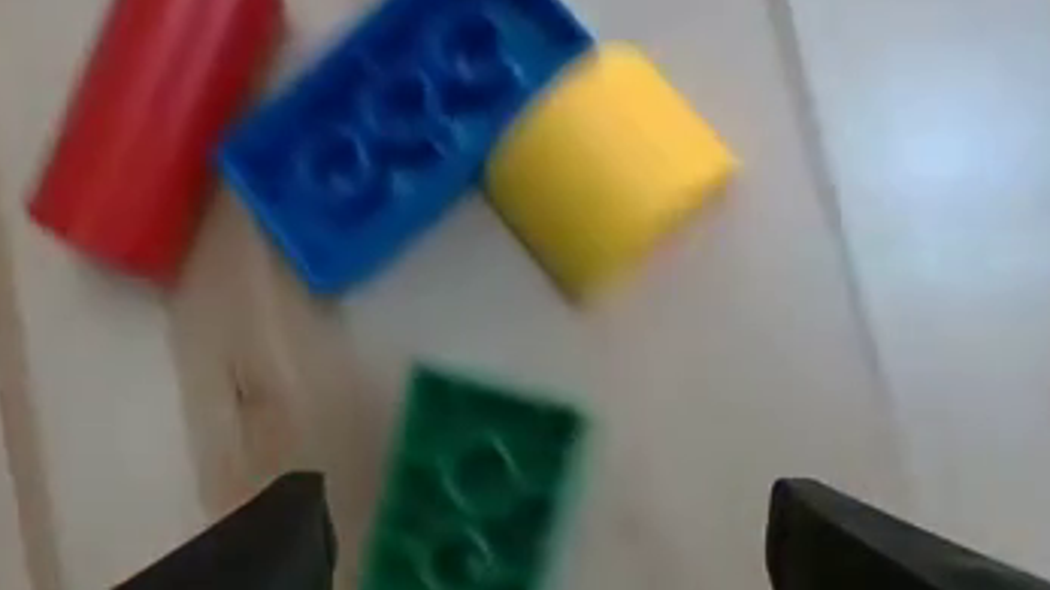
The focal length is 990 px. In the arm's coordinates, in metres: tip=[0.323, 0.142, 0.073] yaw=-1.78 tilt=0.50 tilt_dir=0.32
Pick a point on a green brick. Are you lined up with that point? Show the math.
Green brick: at (470, 518)
Where the gripper would land: (631, 475)
Gap right in the image ≈ -0.025 m
Gap up in the image ≈ -0.006 m
Image right, in the arm's axes = (cos(yaw), sin(yaw)) = (cos(-1.78), sin(-1.78)) = (-0.208, -0.978)
Image up, in the arm's axes = (-sin(yaw), cos(yaw)) = (0.978, -0.208)
Move = gap right × image right + gap up × image up = -0.025 × (-0.208, -0.978) + (-0.006) × (0.978, -0.208) = (-0.001, 0.026) m
Target = tip + move = (0.323, 0.142) + (-0.001, 0.026) = (0.322, 0.168) m
Length of the move = √((-0.001)² + 0.026²) = 0.026 m
Lined up (within 0.02 m)? 0.026 ≥ 0.02, so no
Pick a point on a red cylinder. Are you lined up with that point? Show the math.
Red cylinder: at (155, 95)
Where the gripper would land: (631, 475)
Gap right in the image ≈ -0.081 m
Gap up in the image ≈ 0.068 m
Image right, in the arm's axes = (cos(yaw), sin(yaw)) = (cos(-1.78), sin(-1.78)) = (-0.208, -0.978)
Image up, in the arm's axes = (-sin(yaw), cos(yaw)) = (0.978, -0.208)
Move = gap right × image right + gap up × image up = -0.081 × (-0.208, -0.978) + 0.068 × (0.978, -0.208) = (0.083, 0.065) m
Target = tip + move = (0.323, 0.142) + (0.083, 0.065) = (0.406, 0.207) m
Length of the move = √(0.083² + 0.065²) = 0.105 m
Lined up (within 0.02 m)? 0.105 ≥ 0.02, so no
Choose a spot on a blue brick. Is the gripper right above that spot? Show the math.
Blue brick: at (406, 101)
Where the gripper would land: (631, 475)
Gap right in the image ≈ -0.035 m
Gap up in the image ≈ 0.065 m
Image right, in the arm's axes = (cos(yaw), sin(yaw)) = (cos(-1.78), sin(-1.78)) = (-0.208, -0.978)
Image up, in the arm's axes = (-sin(yaw), cos(yaw)) = (0.978, -0.208)
Move = gap right × image right + gap up × image up = -0.035 × (-0.208, -0.978) + 0.065 × (0.978, -0.208) = (0.071, 0.021) m
Target = tip + move = (0.323, 0.142) + (0.071, 0.021) = (0.394, 0.163) m
Length of the move = √(0.071² + 0.021²) = 0.074 m
Lined up (within 0.02 m)? 0.074 ≥ 0.02, so no
